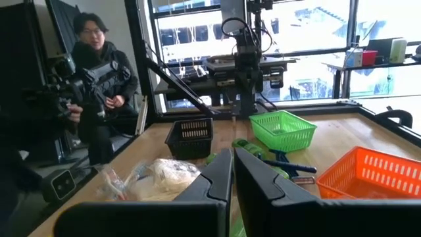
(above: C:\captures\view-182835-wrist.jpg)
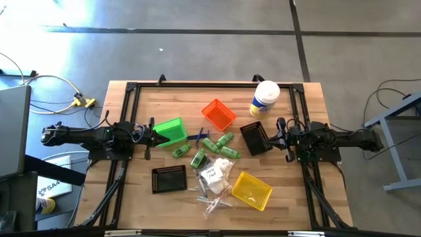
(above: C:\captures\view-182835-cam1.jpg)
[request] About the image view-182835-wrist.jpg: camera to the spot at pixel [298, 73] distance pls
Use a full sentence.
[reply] The depth of the spot at pixel [298, 73] is 136.3 inches.
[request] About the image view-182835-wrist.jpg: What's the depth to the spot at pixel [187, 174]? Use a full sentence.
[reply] The spot at pixel [187, 174] lies at roughly 13.8 inches from the camera.
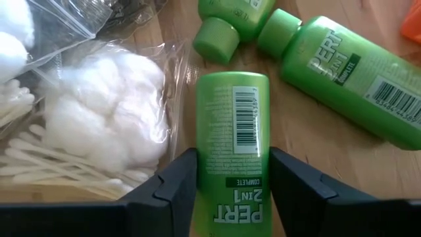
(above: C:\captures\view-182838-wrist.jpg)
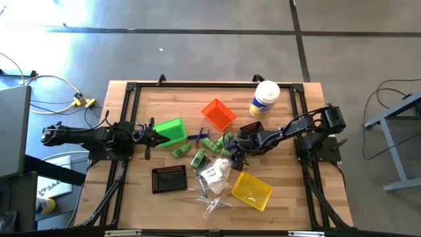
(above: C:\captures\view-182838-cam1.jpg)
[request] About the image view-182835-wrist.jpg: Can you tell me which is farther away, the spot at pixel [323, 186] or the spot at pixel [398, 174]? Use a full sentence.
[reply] Of the spot at pixel [323, 186] and the spot at pixel [398, 174], the one sitting further away is the spot at pixel [398, 174].
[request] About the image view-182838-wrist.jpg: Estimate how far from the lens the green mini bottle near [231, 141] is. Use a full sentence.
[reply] The range from the camera to the green mini bottle near [231, 141] is 3.7 inches.
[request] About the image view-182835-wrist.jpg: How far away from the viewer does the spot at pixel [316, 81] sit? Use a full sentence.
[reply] The z-distance from the camera to the spot at pixel [316, 81] is 135.5 inches.
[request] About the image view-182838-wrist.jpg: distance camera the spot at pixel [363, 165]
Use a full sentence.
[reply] The z-distance from the camera to the spot at pixel [363, 165] is 4.6 inches.
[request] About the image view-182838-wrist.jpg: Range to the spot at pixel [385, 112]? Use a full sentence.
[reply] Looking through the camera, the spot at pixel [385, 112] is about 3.9 inches away.
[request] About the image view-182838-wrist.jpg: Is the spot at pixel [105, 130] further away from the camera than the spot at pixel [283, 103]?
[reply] No.
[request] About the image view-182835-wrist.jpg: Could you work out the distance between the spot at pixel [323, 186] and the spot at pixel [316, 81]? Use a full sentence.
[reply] From the spot at pixel [323, 186] to the spot at pixel [316, 81] it is 140.1 inches.
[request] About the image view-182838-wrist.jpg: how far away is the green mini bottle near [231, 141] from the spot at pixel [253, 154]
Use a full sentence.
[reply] distance from the spot at pixel [253, 154] to the green mini bottle near [231, 141] is roughly 0.4 inches
